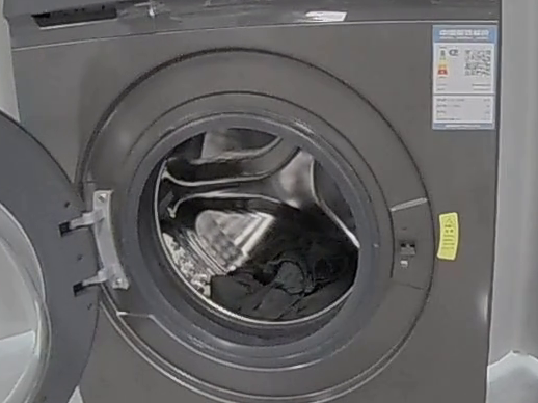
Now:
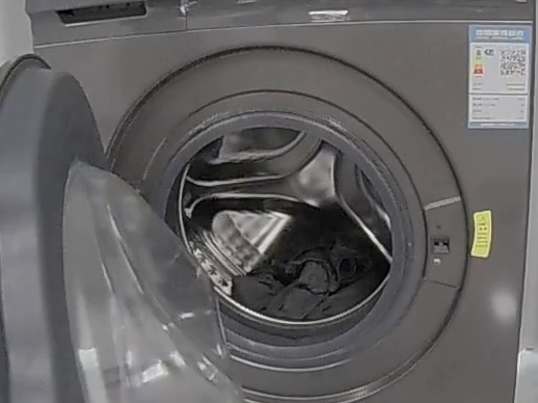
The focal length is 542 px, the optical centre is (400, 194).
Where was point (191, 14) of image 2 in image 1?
[159, 16]
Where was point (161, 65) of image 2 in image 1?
[131, 68]
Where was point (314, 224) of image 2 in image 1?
[294, 225]
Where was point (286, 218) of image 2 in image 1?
[269, 219]
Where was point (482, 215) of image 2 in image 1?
[448, 217]
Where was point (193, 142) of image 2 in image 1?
[164, 144]
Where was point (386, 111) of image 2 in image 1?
[351, 113]
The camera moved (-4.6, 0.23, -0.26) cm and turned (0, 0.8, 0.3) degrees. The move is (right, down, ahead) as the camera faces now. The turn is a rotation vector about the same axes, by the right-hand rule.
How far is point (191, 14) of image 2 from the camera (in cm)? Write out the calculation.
Match in image 1: (159, 16)
Lens distortion: too large to triangulate
Depth ≈ 54.5 cm
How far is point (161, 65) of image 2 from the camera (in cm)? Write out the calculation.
Match in image 1: (131, 68)
Lens distortion: too large to triangulate
Depth ≈ 56.5 cm
